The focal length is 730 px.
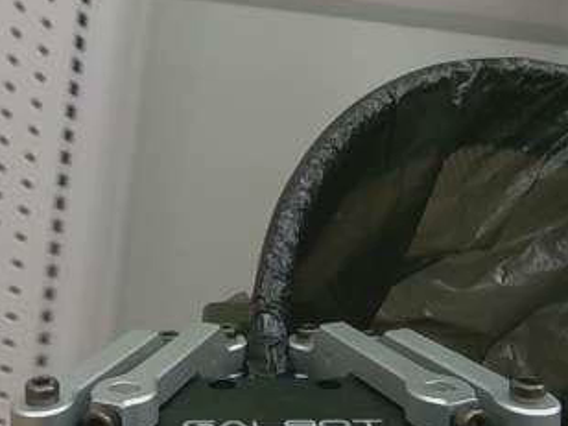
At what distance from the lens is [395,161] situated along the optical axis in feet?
0.836

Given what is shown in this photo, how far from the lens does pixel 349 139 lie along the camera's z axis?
0.233m

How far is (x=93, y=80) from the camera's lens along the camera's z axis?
42.7cm

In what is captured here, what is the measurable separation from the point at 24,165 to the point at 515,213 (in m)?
0.278

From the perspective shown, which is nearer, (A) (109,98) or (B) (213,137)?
(A) (109,98)

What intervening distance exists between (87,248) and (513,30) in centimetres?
72.1

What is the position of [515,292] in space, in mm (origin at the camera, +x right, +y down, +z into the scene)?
(82, 28, 269)

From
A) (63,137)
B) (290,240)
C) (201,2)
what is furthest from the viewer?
(201,2)

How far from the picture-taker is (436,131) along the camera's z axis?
25.5cm

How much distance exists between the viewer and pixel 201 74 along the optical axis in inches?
35.94

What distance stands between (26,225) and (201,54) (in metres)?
0.536

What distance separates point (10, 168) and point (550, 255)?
0.296 metres

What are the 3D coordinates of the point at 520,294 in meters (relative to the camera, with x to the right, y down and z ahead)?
(0.084, 0.028, 0.268)

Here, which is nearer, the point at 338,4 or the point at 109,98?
the point at 109,98

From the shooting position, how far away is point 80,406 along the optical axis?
142 millimetres

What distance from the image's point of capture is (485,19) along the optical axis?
957 mm

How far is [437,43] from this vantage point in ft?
3.125

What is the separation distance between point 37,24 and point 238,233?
1.829 ft

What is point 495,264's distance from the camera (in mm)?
271

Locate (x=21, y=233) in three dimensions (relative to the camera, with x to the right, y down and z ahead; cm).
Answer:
(-15.4, 1.2, 41.9)

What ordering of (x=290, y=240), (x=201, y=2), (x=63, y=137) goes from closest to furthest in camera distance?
(x=290, y=240), (x=63, y=137), (x=201, y=2)

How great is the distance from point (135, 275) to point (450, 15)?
0.529 m
